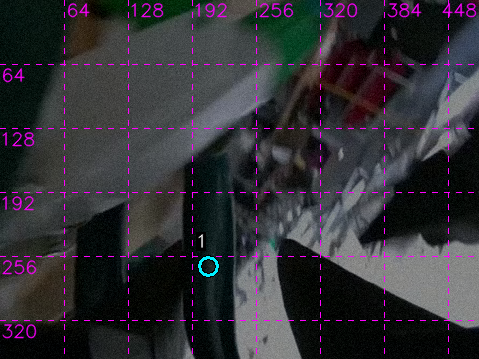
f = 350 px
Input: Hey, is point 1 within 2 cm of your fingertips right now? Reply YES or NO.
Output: NO
